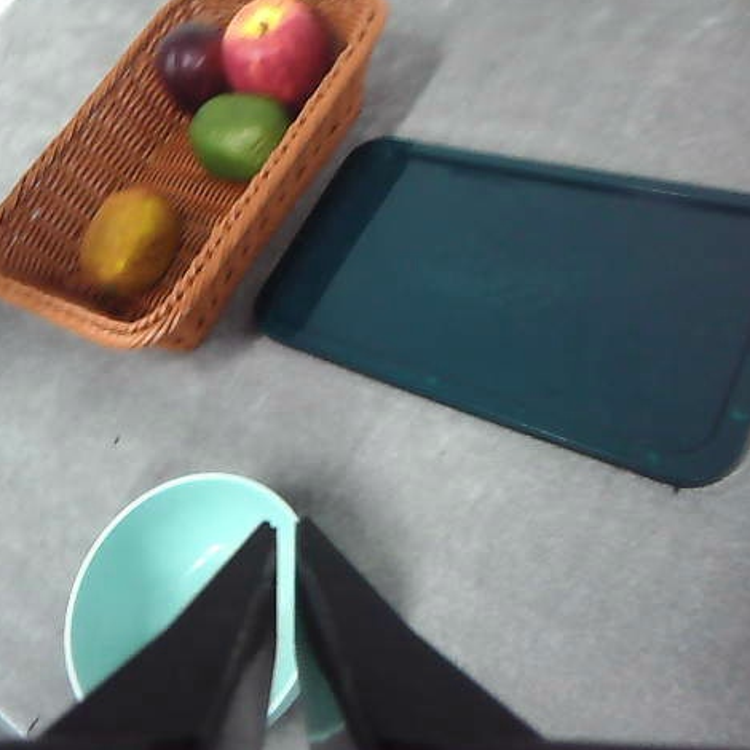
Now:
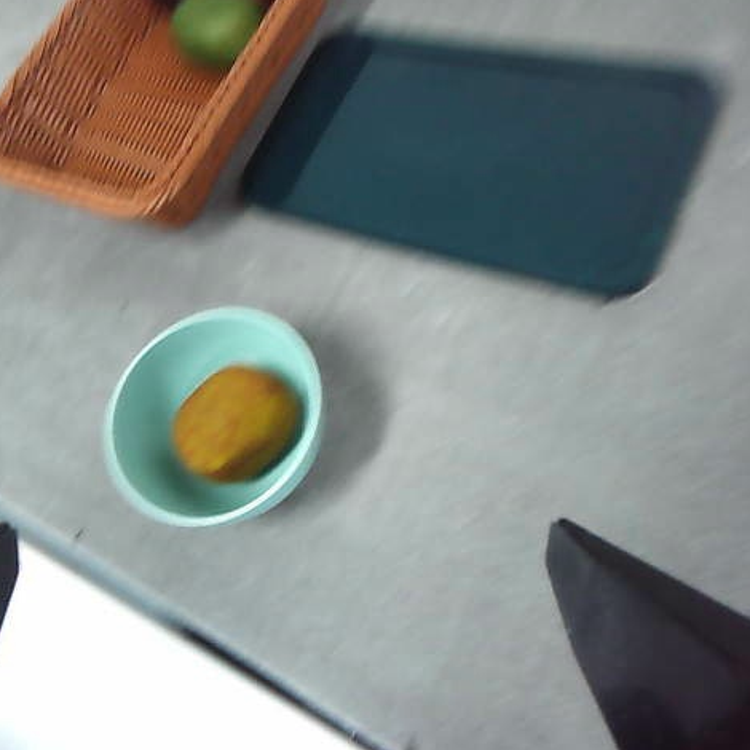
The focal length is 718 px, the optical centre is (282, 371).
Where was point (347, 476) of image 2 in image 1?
hidden
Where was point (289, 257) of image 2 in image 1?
[301, 398]
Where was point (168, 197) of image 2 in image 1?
[167, 329]
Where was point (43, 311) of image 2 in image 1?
[29, 439]
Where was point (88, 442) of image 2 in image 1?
[59, 605]
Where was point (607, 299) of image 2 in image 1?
[681, 487]
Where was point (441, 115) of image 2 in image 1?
[481, 245]
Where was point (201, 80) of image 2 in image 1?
[223, 188]
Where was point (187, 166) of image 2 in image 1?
[189, 296]
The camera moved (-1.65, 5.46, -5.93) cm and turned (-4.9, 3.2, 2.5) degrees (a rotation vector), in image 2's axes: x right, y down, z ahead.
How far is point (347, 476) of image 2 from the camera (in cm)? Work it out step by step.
Match in image 1: hidden, so can't triangulate
Depth by eye ≈ 39.5 cm
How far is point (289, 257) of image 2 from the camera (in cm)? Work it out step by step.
Match in image 1: (301, 398)
Lens distortion: small
Corrected for the turn = (301, 398) rotated by (4.9, -3.2, -2.5) degrees = (261, 337)
Parallax in y = 337 − 257 = 80 px
Pixels from centre = 337 − 371 = -34 px
Depth = (focal length × move down − pixels from centre × move ahead) / parallax = (718 × 5.46 − (-34) × (-5.93)) / 80 = (3920.28 − 201.62) / 80 = 3718.66 / 80 = 46.5 cm
